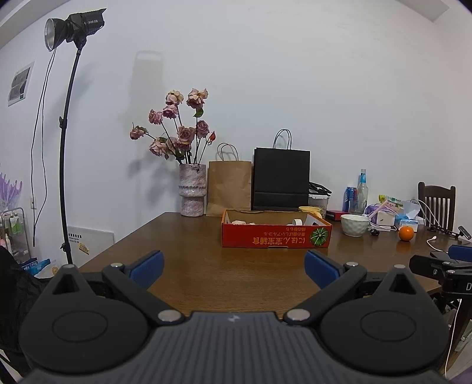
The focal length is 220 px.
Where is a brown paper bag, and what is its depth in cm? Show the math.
Location: (228, 176)
Endpoints: (207, 179), (251, 180)
Apparent size = √((251 − 207)² + (180 − 179)²) = 44 px
Real size ≈ 20.8 cm
Depth = focal length × real size / apparent size = 220 × 20.8 / 44 = 104.0 cm
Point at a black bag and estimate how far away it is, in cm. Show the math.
Location: (280, 174)
Endpoints: (253, 169), (309, 171)
Apparent size = √((309 − 253)² + (171 − 169)²) = 56 px
Real size ≈ 25.9 cm
Depth = focal length × real size / apparent size = 220 × 25.9 / 56 = 101.8 cm
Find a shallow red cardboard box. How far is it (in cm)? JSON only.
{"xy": [271, 231], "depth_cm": 61.3}
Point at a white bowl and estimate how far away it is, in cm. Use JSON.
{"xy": [354, 226], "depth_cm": 71.6}
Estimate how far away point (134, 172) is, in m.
1.10
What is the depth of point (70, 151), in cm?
108.8
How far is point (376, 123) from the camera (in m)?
1.03
